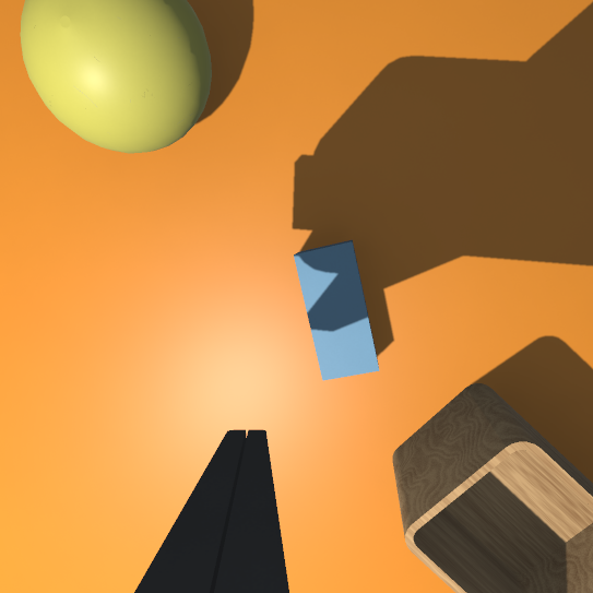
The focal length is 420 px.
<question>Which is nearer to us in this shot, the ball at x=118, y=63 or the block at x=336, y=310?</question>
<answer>I'd say the ball.</answer>
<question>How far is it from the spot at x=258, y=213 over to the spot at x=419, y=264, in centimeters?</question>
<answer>About 8 centimeters, straight-line.</answer>
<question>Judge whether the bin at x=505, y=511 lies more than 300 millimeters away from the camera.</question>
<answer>no</answer>
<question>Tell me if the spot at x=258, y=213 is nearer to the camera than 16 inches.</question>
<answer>yes</answer>
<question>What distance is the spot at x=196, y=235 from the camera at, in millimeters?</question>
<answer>205 millimeters or so.</answer>
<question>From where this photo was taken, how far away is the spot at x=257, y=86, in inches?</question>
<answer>It's roughly 7 inches from the lens.</answer>
